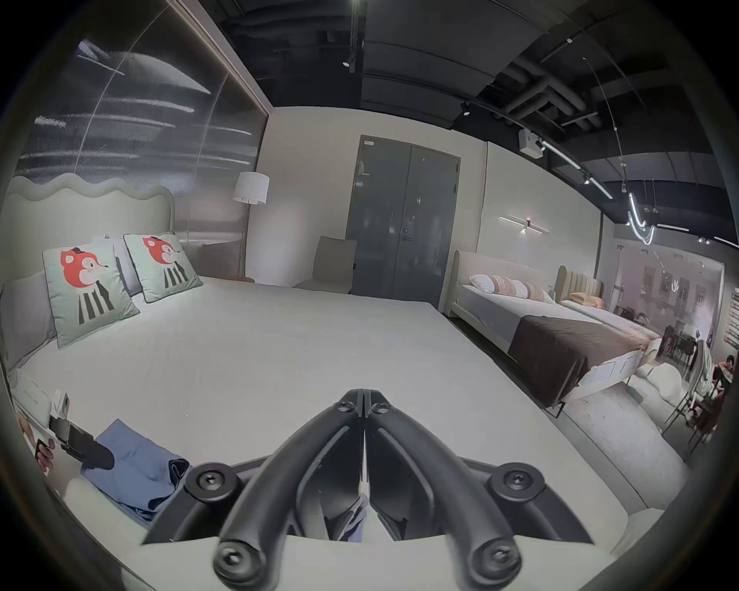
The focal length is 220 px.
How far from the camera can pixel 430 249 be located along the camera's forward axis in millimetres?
2918

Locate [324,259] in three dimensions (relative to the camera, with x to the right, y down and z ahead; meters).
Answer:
(-0.419, -0.349, 1.994)

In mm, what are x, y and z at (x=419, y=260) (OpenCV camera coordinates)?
(692, -506, 2945)

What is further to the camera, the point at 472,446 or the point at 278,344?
the point at 278,344

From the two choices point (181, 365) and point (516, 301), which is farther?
point (516, 301)

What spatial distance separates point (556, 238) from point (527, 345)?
309.8 cm

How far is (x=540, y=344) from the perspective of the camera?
1.246 meters

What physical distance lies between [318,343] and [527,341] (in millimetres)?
1580

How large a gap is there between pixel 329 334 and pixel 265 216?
248.7cm

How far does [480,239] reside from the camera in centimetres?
288.2

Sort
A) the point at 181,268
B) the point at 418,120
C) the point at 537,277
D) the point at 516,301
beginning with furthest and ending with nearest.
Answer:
the point at 537,277 → the point at 418,120 → the point at 516,301 → the point at 181,268

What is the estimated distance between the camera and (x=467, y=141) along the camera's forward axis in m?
2.532

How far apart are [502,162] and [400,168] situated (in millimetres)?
1719

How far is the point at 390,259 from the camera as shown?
2.910 meters

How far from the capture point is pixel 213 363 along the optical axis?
17.92 inches

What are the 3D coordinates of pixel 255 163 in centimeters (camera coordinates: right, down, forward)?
(-156.7, -182.8, 237.8)

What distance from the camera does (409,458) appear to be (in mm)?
61

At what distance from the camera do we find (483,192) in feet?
9.010

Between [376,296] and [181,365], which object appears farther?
[376,296]

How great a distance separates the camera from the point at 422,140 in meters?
2.504

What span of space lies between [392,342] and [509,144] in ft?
12.909

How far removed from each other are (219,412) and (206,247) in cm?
213.3

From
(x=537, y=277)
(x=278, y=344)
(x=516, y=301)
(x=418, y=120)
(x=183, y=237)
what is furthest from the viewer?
(x=537, y=277)
